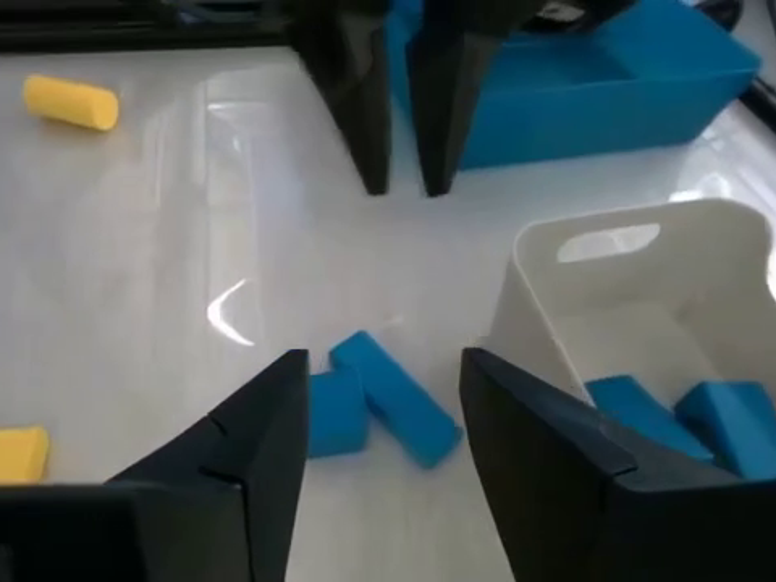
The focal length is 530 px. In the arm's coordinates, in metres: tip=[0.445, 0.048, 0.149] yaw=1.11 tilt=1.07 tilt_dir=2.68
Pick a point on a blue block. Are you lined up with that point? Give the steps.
Blue block: at (413, 417)
Where the gripper would land, going straight down: (367, 560)
Error right in the picture ≈ 0.023 m
Error up in the picture ≈ 0.058 m
Picture right, in the arm's axes = (cos(yaw), sin(yaw)) = (cos(1.11), sin(1.11)) = (0.445, 0.896)
Picture up, in the arm's axes = (-sin(yaw), cos(yaw)) = (-0.896, 0.445)
Move = error right * picture right + error up * picture up = 0.023 * (0.445, 0.896) + 0.058 * (-0.896, 0.445) = (-0.042, 0.046) m
New position = tip + move = (0.445, 0.048) + (-0.042, 0.046) = (0.403, 0.094) m
Length of the move = sqrt((-0.042)^2 + 0.046^2) = 0.062 m
Lined up (within 0.02 m)? 0.062 >= 0.02, so no
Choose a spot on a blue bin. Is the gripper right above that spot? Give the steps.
Blue bin: at (615, 89)
Where the gripper would land, going straight down: (367, 560)
Error right in the picture ≈ 0.168 m
Error up in the picture ≈ 0.271 m
Picture right, in the arm's axes = (cos(yaw), sin(yaw)) = (cos(1.11), sin(1.11)) = (0.445, 0.896)
Picture up, in the arm's axes = (-sin(yaw), cos(yaw)) = (-0.896, 0.445)
Move = error right * picture right + error up * picture up = 0.168 * (0.445, 0.896) + 0.271 * (-0.896, 0.445) = (-0.168, 0.271) m
New position = tip + move = (0.445, 0.048) + (-0.168, 0.271) = (0.277, 0.319) m
Length of the move = sqrt((-0.168)^2 + 0.271^2) = 0.319 m
Lined up (within 0.02 m)? 0.319 >= 0.02, so no
